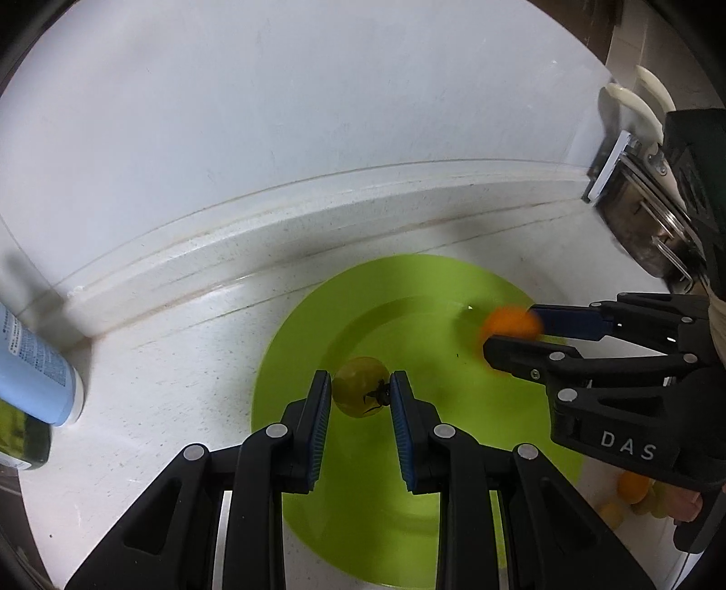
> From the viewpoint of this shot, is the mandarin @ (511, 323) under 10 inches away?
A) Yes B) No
A) Yes
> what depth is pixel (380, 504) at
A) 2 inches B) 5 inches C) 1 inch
B) 5 inches
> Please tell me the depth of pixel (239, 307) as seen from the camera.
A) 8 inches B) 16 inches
A) 8 inches
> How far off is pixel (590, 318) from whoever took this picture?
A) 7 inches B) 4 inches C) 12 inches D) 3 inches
B) 4 inches
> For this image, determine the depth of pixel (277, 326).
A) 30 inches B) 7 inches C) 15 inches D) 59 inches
B) 7 inches
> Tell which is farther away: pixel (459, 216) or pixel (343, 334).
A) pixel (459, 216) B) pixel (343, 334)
A) pixel (459, 216)
